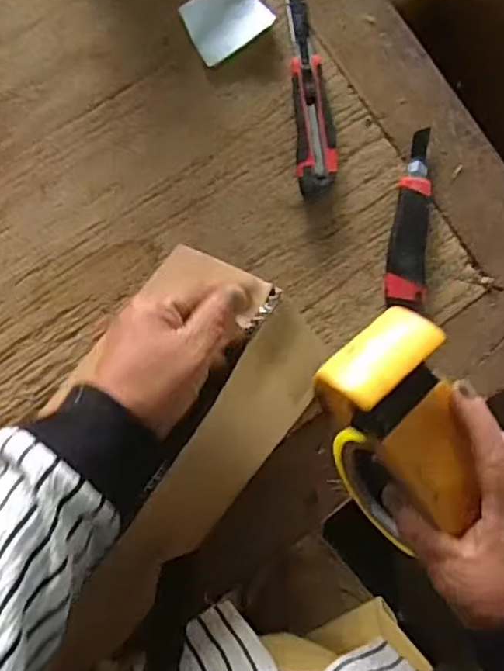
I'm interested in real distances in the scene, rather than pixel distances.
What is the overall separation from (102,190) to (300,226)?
7.62 inches

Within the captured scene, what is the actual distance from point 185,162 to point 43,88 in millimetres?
150

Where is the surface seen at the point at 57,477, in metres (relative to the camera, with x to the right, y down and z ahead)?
(-0.094, 0.069, 0.299)

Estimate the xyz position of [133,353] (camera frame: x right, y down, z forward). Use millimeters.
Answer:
(-64, 9, 329)

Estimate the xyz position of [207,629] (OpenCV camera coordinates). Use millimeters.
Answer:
(-32, 213, 450)

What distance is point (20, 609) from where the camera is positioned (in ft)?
0.936

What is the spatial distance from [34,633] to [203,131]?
457 millimetres

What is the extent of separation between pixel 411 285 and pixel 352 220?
8.6 cm

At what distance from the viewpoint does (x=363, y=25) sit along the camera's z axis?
593mm

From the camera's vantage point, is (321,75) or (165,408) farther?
(321,75)

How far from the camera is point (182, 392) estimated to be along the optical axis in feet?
1.096

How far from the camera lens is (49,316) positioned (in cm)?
58.1

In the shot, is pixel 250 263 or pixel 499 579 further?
pixel 250 263

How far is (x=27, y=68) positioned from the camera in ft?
1.895

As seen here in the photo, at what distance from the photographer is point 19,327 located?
0.578 meters

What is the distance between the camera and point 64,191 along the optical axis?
1.902ft

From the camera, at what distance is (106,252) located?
583mm

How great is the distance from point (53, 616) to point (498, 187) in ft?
1.760

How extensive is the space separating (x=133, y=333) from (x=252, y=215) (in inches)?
11.29

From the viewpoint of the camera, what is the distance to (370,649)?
1.474ft

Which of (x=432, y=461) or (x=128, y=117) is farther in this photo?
(x=128, y=117)
